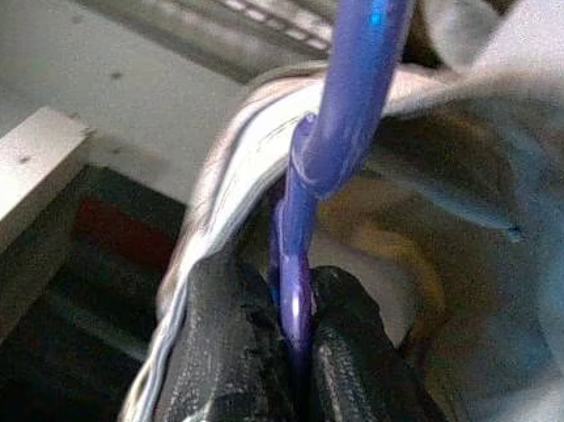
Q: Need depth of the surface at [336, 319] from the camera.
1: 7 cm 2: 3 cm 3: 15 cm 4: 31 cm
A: 1
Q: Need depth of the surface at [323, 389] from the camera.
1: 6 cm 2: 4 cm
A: 1
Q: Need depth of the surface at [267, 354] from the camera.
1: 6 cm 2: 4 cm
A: 1
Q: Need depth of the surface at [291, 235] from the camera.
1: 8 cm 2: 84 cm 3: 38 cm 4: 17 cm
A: 1
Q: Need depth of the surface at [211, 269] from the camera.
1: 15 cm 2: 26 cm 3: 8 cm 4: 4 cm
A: 3
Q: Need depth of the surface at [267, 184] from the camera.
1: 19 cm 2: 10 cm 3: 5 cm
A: 2
